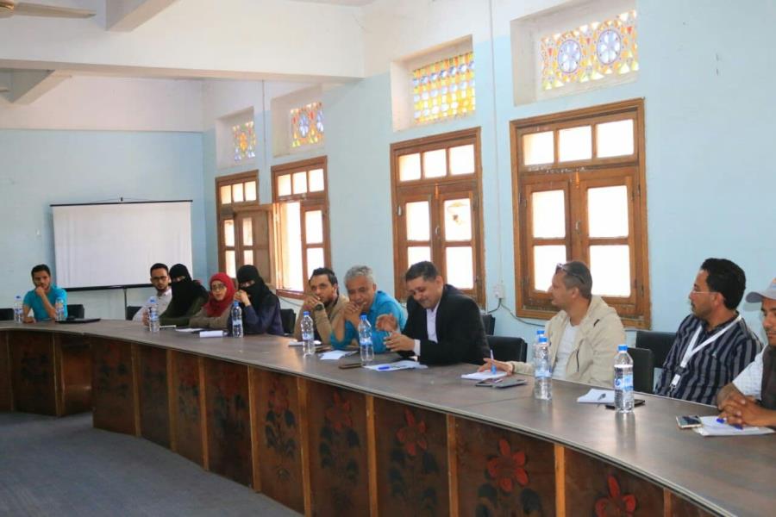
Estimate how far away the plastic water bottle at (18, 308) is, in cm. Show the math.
Edges: (17, 295), (18, 322)
Physical span: about 24.7 cm
Apparent span = sqrt((18 - 17)^2 + (322 - 295)^2) = 27 px
Focal length: about 880 px
Distance from the camera = focal length * physical span / apparent span = 880 * 24.7 / 27 = 805.0 cm
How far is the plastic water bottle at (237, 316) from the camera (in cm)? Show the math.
Edges: (235, 299), (237, 337)
Physical span: about 25.9 cm
Apparent span = sqrt((237 - 235)^2 + (337 - 299)^2) = 38 px
Distance from the camera = focal length * physical span / apparent span = 880 * 25.9 / 38 = 599.8 cm
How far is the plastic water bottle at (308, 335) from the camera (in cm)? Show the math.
Edges: (305, 310), (308, 355)
Physical span: about 25.9 cm
Apparent span = sqrt((308 - 305)^2 + (355 - 310)^2) = 45 px
Distance from the camera = focal length * physical span / apparent span = 880 * 25.9 / 45 = 506.5 cm
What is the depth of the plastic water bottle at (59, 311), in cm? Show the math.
Edges: (60, 298), (60, 321)
Physical span: about 19.6 cm
Apparent span = 321 - 298 = 23 px
Distance from the camera = focal length * physical span / apparent span = 880 * 19.6 / 23 = 749.9 cm
